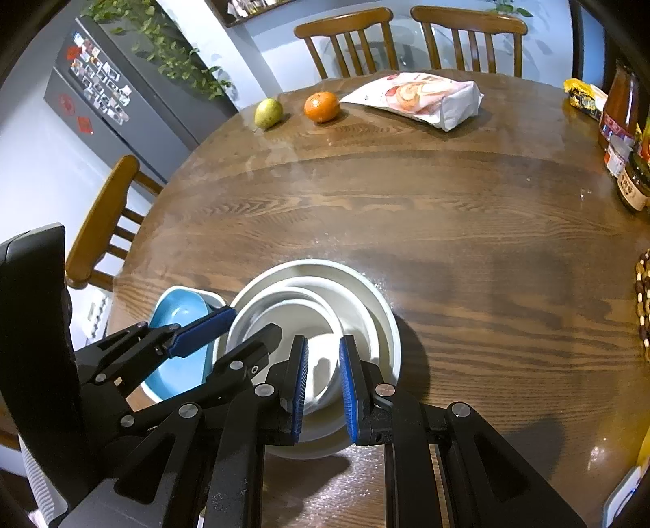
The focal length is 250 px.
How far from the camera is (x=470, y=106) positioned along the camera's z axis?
24.5cm

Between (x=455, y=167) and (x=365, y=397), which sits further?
(x=455, y=167)

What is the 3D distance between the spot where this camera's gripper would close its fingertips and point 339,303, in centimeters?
4.8

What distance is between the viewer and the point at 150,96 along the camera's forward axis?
2.410ft

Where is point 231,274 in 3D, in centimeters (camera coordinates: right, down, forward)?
(-11.3, -0.4, 29.5)

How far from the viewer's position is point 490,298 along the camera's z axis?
0.592 ft

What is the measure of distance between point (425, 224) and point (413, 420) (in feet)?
0.681

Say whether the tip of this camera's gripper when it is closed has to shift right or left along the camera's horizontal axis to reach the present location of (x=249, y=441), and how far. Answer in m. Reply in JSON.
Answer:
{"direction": "left", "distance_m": 0.021}

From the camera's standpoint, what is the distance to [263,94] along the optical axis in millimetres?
1119

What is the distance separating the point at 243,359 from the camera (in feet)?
0.403

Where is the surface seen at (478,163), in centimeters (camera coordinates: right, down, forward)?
(19.1, -14.1, 23.9)

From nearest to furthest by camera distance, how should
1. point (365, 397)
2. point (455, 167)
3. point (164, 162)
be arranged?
point (365, 397)
point (455, 167)
point (164, 162)

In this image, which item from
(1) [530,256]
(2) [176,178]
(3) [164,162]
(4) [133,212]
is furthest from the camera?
(3) [164,162]

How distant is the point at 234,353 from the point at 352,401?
73 millimetres

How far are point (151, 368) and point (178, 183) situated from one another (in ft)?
1.769

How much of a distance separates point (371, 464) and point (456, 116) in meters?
0.403

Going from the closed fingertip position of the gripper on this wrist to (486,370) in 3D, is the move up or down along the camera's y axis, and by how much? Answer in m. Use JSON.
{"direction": "down", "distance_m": 0.037}

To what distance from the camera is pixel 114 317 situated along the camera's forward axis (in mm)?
381

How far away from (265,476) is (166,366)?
0.181 m

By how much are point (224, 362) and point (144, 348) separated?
0.054 metres

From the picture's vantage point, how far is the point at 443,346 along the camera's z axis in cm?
18.1

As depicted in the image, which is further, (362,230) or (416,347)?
(362,230)

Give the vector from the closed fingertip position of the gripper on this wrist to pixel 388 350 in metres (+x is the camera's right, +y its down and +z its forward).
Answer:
(0.040, 0.009, 0.020)

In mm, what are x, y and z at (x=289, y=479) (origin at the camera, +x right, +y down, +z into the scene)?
(-29, 180, 170)

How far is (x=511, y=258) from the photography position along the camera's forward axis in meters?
0.185

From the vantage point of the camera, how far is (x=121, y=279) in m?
0.428

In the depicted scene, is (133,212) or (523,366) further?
(133,212)
